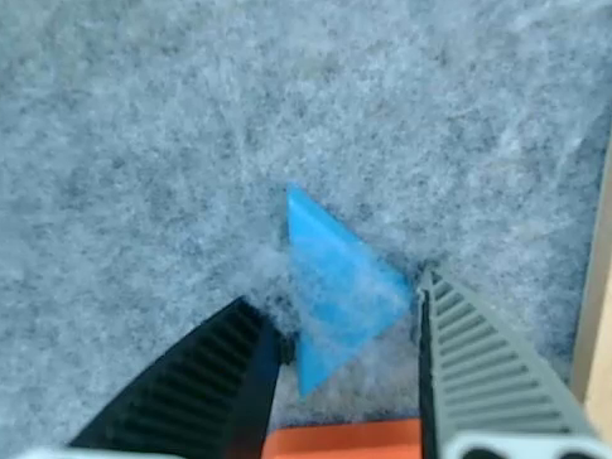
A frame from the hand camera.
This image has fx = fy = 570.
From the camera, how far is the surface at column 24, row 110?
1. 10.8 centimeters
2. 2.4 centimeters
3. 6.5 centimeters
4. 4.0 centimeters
1
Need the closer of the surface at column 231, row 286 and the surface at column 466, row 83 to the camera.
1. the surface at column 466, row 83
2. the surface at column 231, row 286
1
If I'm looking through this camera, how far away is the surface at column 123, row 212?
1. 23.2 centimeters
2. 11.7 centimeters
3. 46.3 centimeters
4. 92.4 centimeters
2
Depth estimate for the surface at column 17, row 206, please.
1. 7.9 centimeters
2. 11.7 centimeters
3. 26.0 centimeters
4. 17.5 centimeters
2
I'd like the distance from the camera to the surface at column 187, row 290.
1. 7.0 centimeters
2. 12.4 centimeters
2
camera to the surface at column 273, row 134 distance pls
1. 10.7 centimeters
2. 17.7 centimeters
1
